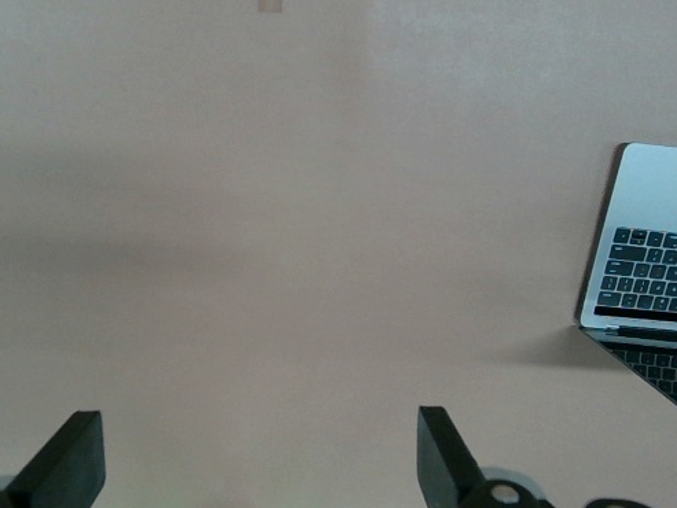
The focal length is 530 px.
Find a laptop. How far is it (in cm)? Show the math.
Pixel: (657, 293)
Edge pixels: (655, 146), (655, 387)
Apparent size = 387 - 146 = 241 px
Physical size ~ 24.6 cm
Depth = focal length * physical size / apparent size = 530 * 24.6 / 241 = 54.1 cm
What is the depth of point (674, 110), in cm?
54.9
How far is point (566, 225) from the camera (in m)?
0.578
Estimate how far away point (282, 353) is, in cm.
60.9
